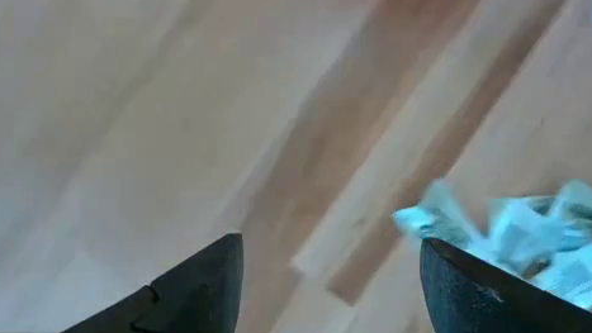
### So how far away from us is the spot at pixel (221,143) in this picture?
Approximately 197 millimetres.

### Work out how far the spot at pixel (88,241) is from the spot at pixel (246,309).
Approximately 81 millimetres.

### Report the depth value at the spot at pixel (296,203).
Approximately 206 millimetres.

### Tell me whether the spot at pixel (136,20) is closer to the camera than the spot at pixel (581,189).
Yes.

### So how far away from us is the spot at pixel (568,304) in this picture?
Approximately 68 millimetres.

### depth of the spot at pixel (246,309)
Approximately 203 millimetres.

